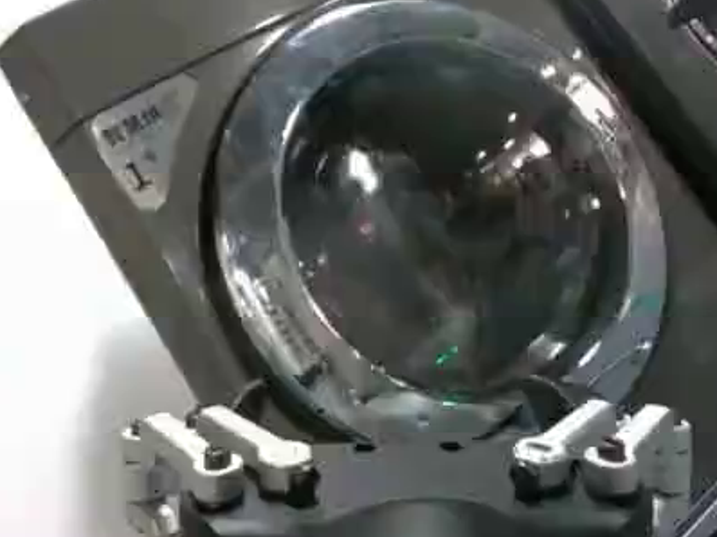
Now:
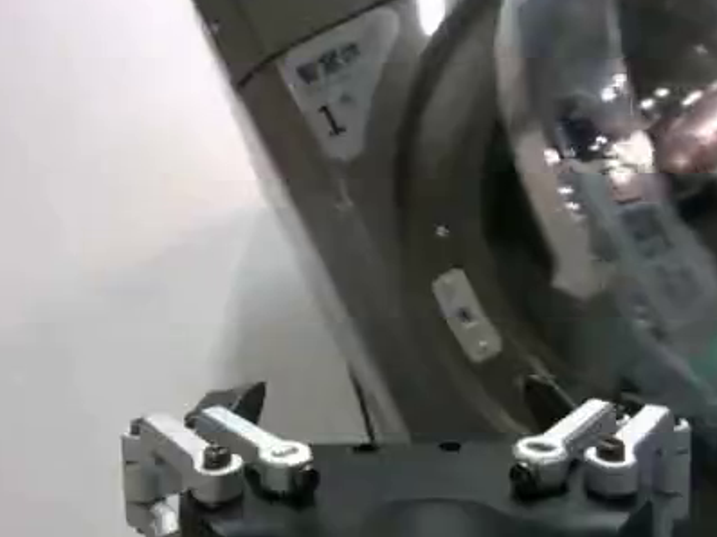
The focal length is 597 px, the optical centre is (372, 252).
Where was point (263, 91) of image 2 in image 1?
[75, 152]
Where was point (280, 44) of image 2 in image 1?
[88, 110]
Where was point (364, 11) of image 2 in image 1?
[164, 79]
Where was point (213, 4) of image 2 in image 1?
[24, 78]
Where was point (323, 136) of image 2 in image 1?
[131, 189]
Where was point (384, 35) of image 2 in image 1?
[182, 99]
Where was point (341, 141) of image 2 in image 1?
[148, 193]
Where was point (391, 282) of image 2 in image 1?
[201, 314]
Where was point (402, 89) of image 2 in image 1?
[201, 145]
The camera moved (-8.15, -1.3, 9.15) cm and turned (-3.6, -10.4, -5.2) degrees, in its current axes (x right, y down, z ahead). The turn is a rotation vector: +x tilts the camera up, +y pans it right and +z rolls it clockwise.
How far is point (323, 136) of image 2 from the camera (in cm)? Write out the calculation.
Same point in image 1: (131, 189)
Lens distortion: small
With the camera's turn undone = (131, 189) rotated by (3.6, 10.4, 5.2) degrees = (256, 139)
Parallax in x = 256 − 323 = -67 px
Pixels from centre = 256 − 372 = -116 px
Depth = (focal length × move right − pixels from centre × move ahead) / parallax = (597 × (-8.15) − (-116) × 9.15) / (-67) = (-4865.55 − (-1061.4)) / (-67) = -3804.15 / (-67) = 56.8 cm
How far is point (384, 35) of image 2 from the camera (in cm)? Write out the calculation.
Same point in image 1: (182, 99)
Lens distortion: small
With the camera's turn undone = (182, 99) rotated by (3.6, 10.4, 5.2) degrees = (309, 53)
Parallax in x = 309 − 384 = -75 px
Pixels from centre = 309 − 372 = -63 px
Depth = (focal length × move right − pixels from centre × move ahead) / parallax = (597 × (-8.15) − (-63) × 9.15) / (-75) = (-4865.55 − (-576.45)) / (-75) = -4289.1 / (-75) = 57.2 cm
